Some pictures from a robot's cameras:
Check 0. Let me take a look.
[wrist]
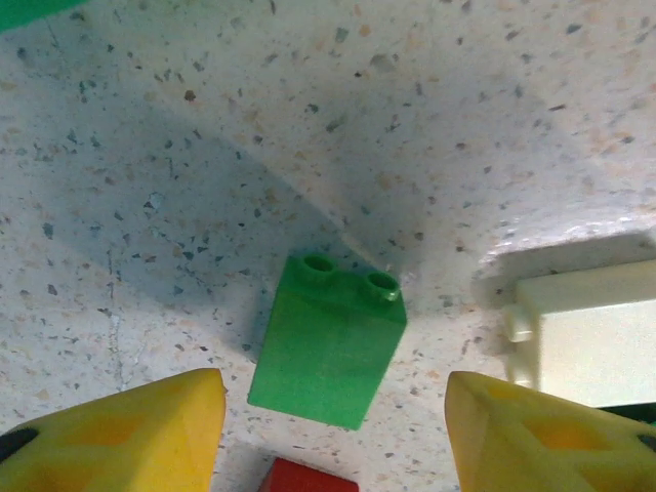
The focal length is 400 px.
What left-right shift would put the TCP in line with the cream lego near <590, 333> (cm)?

right by 5.9 cm

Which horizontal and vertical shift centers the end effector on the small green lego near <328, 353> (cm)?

left by 0.1 cm; up by 0.5 cm

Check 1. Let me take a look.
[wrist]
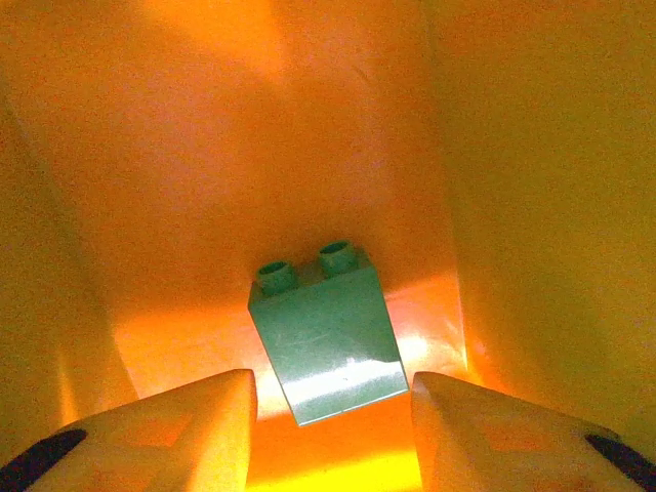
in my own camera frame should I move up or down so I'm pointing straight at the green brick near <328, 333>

up

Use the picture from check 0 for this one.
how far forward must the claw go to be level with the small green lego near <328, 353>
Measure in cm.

roughly 0.7 cm

